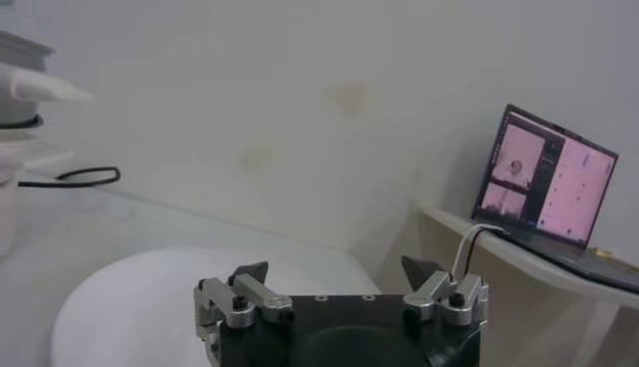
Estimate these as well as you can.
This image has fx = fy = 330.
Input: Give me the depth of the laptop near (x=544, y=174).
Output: 73.8 centimeters
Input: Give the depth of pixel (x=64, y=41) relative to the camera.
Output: 57.5 centimeters
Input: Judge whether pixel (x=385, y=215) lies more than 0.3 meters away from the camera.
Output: Yes
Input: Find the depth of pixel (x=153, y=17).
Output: 60.0 centimeters
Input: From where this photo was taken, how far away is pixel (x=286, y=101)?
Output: 67.1 centimeters
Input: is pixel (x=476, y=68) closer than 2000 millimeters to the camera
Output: Yes
